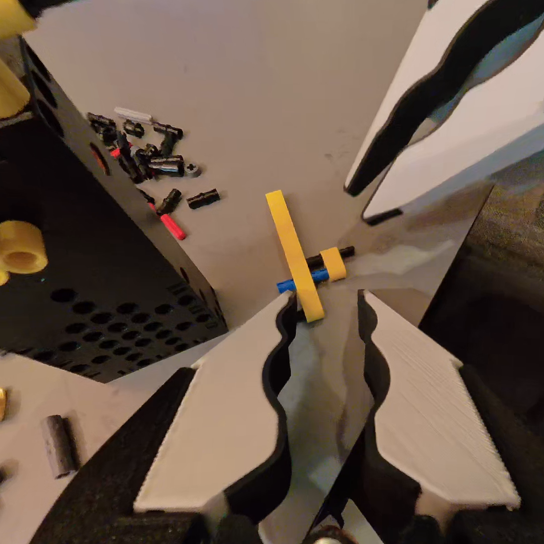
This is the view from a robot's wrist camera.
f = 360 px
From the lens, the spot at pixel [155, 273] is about 11.4 centimetres away.
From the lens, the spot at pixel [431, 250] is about 16.1 centimetres away.
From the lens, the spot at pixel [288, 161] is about 20.5 centimetres away.
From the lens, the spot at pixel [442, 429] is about 6.7 centimetres away.
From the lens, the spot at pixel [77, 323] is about 12.1 centimetres away.
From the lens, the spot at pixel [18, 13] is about 6.3 centimetres away.
